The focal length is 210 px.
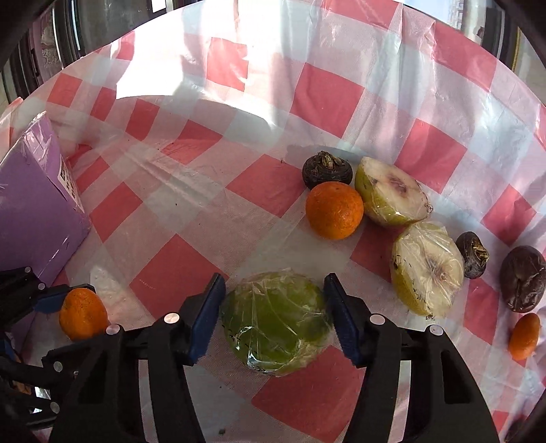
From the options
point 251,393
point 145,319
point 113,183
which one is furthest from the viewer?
point 113,183

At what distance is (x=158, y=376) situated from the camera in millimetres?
44

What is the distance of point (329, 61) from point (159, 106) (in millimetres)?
223

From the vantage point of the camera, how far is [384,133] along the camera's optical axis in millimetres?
151

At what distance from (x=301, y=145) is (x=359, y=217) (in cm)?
10.4

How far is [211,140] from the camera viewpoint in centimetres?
21.1

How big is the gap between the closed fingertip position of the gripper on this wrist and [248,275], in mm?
18

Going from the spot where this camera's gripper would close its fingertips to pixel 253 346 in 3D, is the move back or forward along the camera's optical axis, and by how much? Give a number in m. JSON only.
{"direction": "back", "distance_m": 0.047}

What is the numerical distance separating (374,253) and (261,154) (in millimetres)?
136

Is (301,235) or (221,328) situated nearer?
(221,328)

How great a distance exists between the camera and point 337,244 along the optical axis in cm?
14.3

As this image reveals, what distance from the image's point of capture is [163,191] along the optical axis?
0.566ft

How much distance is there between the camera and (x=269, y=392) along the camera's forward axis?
9.1 cm

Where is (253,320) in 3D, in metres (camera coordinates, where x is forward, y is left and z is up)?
(0.086, 0.009, -0.041)

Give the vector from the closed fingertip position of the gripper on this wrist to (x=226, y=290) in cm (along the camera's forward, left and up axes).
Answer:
(-0.4, 3.1, -0.3)

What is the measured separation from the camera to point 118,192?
176 mm

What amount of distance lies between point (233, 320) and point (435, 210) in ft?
0.63

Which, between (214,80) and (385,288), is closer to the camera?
(385,288)

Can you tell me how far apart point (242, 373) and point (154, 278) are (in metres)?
0.09

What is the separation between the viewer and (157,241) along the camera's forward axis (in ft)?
0.47

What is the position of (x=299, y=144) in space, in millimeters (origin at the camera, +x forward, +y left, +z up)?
(193, -25, 80)

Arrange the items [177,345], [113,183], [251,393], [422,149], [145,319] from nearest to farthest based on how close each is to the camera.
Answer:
[177,345], [251,393], [145,319], [422,149], [113,183]

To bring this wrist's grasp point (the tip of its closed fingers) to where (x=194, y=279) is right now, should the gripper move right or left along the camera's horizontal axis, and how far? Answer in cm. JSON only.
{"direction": "left", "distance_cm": 5.3}

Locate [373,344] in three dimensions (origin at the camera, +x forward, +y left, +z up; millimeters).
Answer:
(62, -36, -43)

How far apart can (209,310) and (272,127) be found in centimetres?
18.0

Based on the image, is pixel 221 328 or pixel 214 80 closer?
pixel 221 328

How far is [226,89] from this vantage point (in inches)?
7.50
